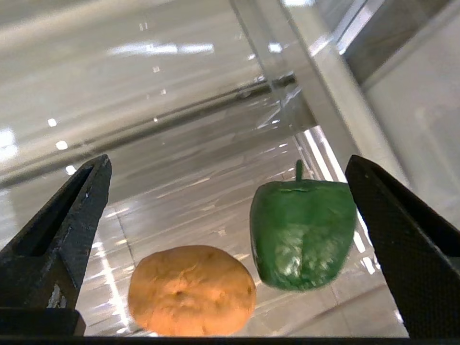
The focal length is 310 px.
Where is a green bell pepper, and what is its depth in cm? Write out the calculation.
Location: (301, 234)
Edges: (249, 216), (353, 238)
Span in the image = sqrt((353 - 249)^2 + (238 - 216)^2) = 106 px
Physical span: about 7.0 cm
Depth = focal length * physical span / span in the image = 310 * 7.0 / 106 = 20.5 cm
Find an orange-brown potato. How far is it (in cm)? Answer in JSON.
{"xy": [191, 289], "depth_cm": 19.9}
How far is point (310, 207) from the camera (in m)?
0.21
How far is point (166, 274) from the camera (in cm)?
20.3
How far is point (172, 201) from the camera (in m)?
0.33
